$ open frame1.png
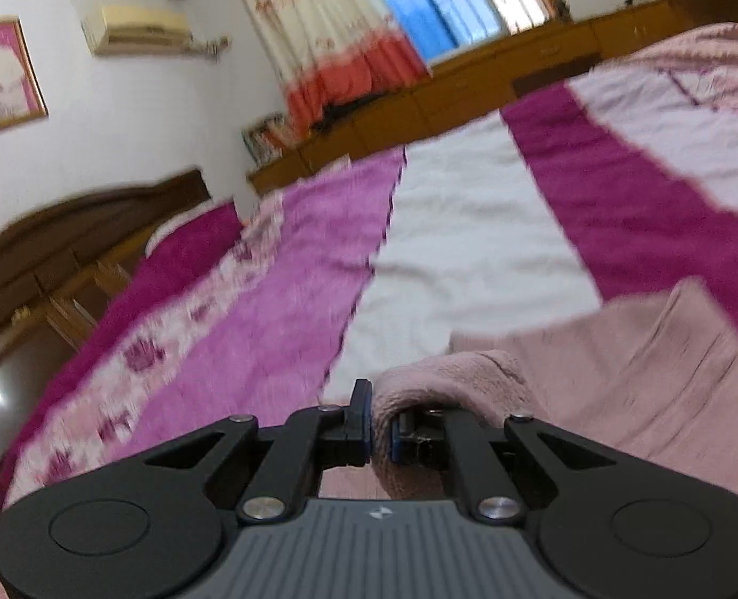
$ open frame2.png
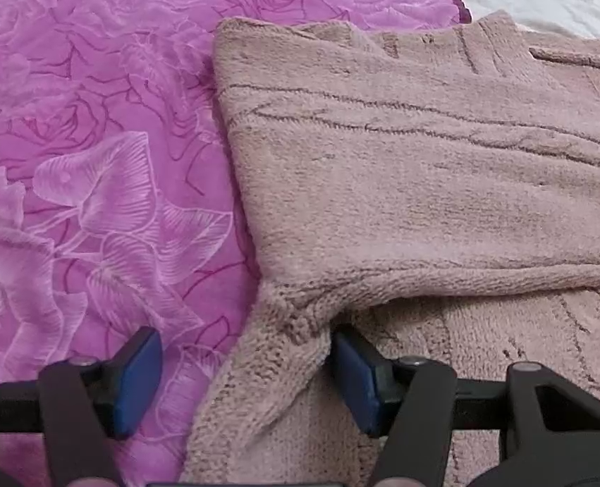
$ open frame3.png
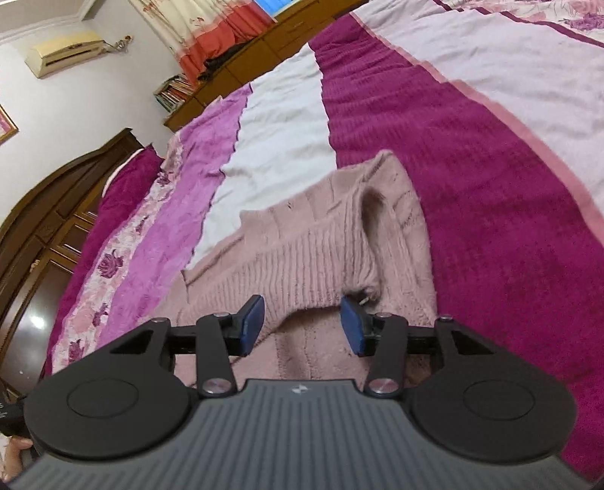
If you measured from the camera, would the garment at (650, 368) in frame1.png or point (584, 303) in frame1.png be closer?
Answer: The garment at (650, 368) in frame1.png
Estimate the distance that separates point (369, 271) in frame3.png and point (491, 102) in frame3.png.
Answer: About 0.21 meters
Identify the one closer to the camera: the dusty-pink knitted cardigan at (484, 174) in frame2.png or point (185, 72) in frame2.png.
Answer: The dusty-pink knitted cardigan at (484, 174) in frame2.png
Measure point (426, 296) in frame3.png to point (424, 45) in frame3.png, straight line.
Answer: About 0.48 meters
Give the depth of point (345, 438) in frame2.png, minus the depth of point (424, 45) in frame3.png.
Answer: -0.25 meters
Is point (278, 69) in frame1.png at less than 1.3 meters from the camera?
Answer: No
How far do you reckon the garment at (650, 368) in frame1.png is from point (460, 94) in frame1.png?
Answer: About 2.21 meters
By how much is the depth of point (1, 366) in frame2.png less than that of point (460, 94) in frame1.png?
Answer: 1.89 meters
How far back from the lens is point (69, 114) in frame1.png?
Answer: About 1.30 meters
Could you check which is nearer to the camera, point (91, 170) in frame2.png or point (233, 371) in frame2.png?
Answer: Point (233, 371) in frame2.png
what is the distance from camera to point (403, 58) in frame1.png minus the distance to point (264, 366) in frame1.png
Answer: About 1.64 meters
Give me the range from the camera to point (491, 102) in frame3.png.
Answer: About 0.20 meters
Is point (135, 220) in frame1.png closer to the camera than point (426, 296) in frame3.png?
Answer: No
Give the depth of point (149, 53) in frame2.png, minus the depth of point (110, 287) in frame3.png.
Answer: -0.50 meters
